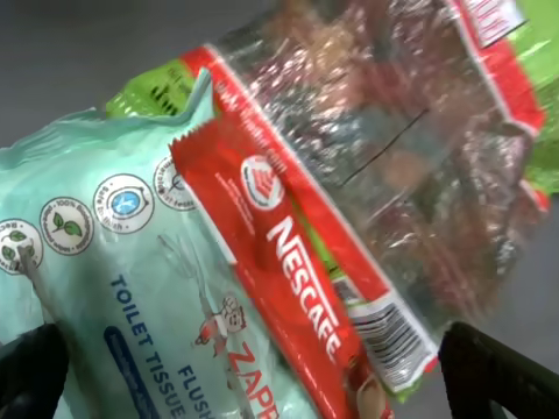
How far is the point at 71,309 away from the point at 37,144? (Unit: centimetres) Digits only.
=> 4.2
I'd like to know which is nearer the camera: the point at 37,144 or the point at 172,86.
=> point at 37,144
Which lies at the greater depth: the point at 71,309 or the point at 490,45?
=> point at 490,45
